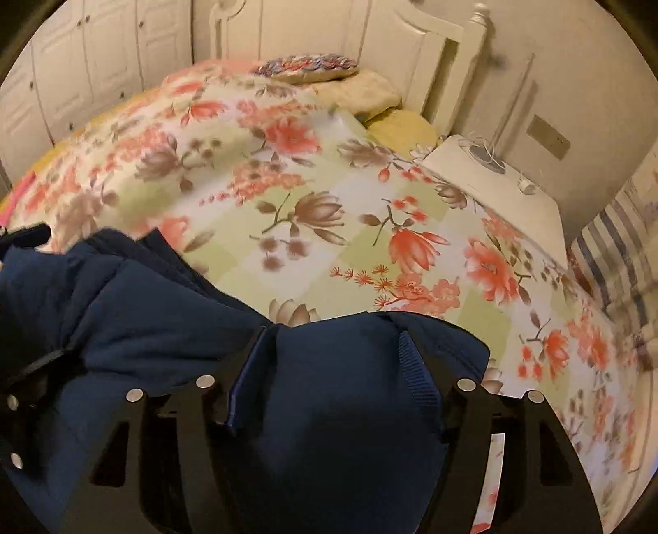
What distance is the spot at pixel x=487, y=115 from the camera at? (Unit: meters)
0.689
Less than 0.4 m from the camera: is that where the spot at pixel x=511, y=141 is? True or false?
false
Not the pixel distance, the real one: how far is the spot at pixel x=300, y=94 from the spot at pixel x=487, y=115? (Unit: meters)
0.766
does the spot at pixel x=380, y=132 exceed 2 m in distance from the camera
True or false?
false
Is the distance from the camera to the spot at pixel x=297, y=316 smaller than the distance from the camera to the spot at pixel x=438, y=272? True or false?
true
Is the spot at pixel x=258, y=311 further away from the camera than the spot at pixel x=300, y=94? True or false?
false
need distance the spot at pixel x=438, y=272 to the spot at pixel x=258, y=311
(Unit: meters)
0.184
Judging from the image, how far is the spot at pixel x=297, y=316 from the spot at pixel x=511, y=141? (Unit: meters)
1.016
